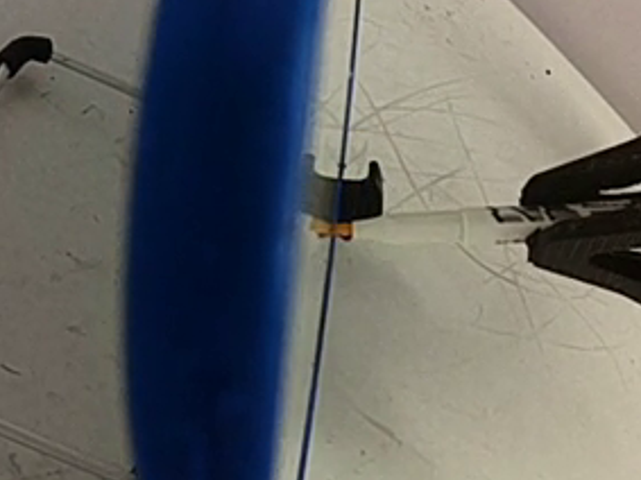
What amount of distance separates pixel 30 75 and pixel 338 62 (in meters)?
0.188

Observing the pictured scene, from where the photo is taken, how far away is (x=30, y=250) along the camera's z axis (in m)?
0.248

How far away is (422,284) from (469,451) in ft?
0.271

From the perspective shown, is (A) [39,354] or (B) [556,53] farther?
(B) [556,53]

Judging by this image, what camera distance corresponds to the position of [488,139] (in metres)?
0.478

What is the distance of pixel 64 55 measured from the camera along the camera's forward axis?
0.308 meters

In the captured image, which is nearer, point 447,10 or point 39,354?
point 39,354

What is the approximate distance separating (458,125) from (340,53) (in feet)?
0.287

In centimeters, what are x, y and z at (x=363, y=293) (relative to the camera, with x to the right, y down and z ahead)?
(1.9, 2.3, 33.3)

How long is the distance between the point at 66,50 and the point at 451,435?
0.231 m

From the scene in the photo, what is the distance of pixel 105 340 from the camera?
247 mm

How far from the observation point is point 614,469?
36.8 cm

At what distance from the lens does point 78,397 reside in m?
0.229

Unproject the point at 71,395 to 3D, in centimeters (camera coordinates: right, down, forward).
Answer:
(-7.7, 4.9, 22.9)

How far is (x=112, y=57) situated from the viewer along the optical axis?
0.325 meters

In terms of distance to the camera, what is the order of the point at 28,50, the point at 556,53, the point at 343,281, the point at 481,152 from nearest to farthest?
the point at 28,50 → the point at 343,281 → the point at 481,152 → the point at 556,53

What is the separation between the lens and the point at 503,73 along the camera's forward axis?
552 millimetres

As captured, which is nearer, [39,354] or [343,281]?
[39,354]

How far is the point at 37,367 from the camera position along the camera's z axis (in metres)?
0.226

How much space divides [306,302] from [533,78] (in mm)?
358

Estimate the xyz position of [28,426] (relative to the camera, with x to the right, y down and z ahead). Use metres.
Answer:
(-0.086, 0.056, 0.214)

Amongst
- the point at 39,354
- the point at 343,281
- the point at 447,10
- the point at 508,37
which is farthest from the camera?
the point at 508,37

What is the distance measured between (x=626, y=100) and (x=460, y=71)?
26.8 centimetres
